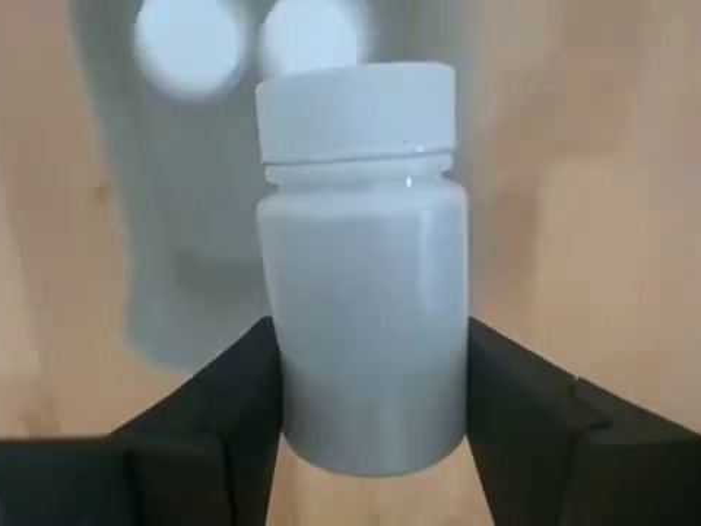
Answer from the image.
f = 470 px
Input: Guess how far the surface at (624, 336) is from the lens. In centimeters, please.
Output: 29.6 centimeters.
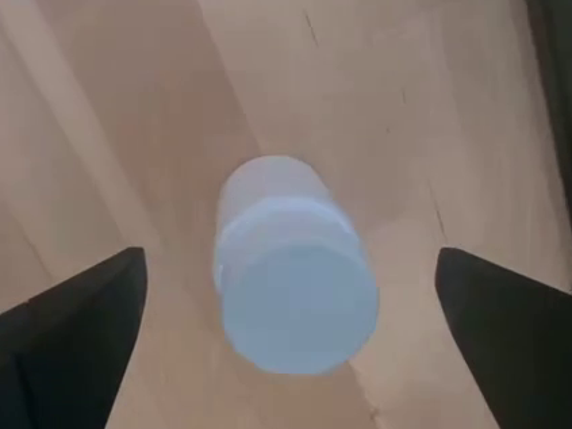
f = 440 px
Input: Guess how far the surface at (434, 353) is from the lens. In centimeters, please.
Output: 19.4 centimeters.
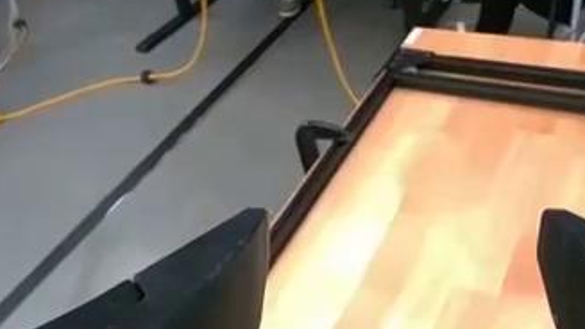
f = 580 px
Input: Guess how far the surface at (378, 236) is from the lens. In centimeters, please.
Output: 66.4 centimeters.
